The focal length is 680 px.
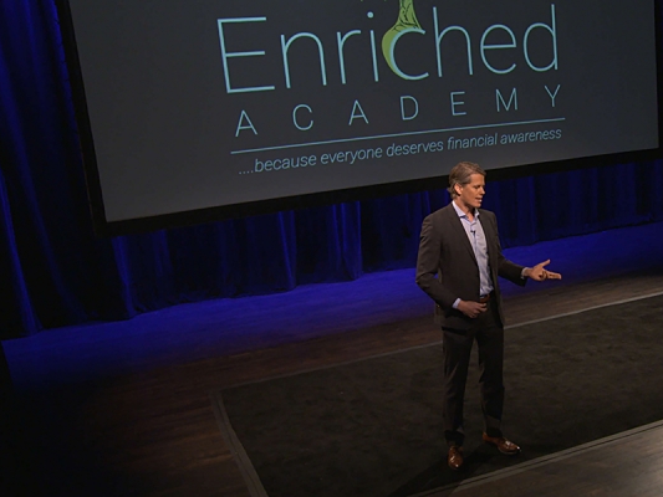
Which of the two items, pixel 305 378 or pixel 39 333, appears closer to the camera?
pixel 305 378

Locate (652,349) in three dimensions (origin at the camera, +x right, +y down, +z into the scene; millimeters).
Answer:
(1896, 599, 3998)

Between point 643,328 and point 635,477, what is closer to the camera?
point 635,477

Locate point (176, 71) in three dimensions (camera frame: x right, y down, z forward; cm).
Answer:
(-101, -115, 442)

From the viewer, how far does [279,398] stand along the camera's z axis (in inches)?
151

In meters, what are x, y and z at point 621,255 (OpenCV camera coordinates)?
(2.72, 0.06, 6.35)

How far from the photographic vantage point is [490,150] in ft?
17.4

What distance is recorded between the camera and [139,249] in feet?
19.3

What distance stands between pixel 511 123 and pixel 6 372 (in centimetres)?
396

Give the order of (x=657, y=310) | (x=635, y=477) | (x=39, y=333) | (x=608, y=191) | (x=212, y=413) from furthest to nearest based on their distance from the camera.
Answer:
(x=608, y=191)
(x=39, y=333)
(x=657, y=310)
(x=212, y=413)
(x=635, y=477)

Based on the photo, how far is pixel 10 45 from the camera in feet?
17.3

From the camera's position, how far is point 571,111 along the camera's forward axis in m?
5.56

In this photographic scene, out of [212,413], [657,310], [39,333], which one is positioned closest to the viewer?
[212,413]

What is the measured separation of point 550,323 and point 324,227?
2512 millimetres

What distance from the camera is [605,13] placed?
558cm

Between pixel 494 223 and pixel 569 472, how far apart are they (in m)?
1.09

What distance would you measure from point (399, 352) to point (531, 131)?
2.26m

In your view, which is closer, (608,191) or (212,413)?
(212,413)

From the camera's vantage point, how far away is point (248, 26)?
4516 millimetres

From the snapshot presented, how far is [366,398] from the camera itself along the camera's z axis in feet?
12.2

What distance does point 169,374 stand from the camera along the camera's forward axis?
436 centimetres

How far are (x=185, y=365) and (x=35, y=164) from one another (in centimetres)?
225

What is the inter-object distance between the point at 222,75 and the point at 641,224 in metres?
5.35
